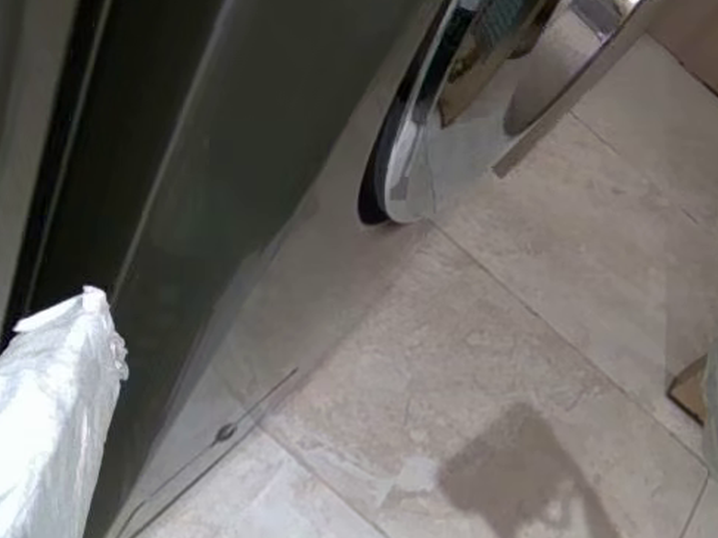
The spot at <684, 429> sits 100.5 centimeters from the camera.
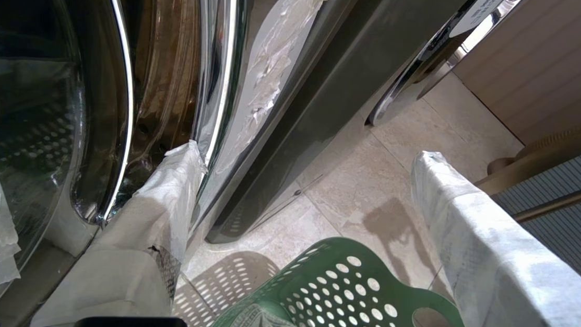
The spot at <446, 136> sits 114.6 centimeters from the camera.
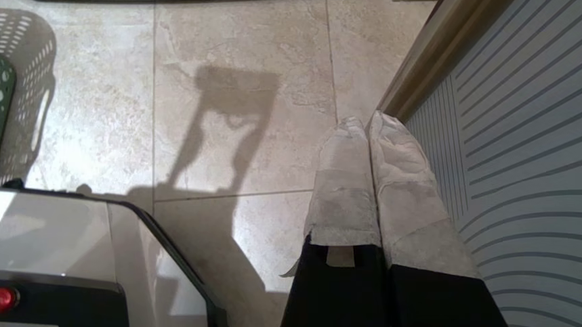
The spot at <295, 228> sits 75.8 centimeters from the camera.
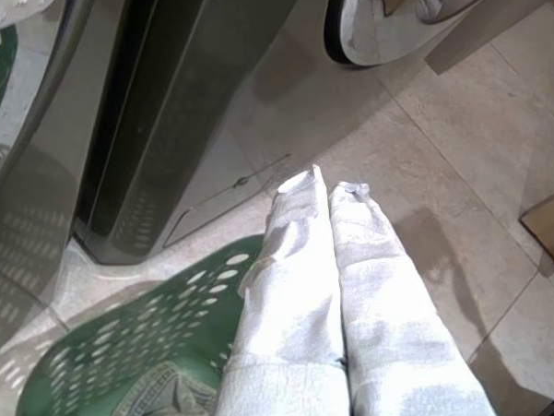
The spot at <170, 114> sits 45.3 centimeters from the camera.
